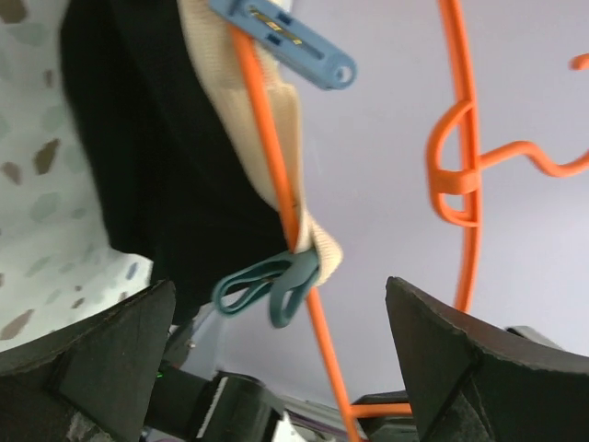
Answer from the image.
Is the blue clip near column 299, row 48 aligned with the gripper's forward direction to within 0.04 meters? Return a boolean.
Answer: false
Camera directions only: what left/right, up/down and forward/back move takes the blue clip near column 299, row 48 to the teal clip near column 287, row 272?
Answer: left: 0.005 meters, down: 0.079 meters, forward: 0.027 meters
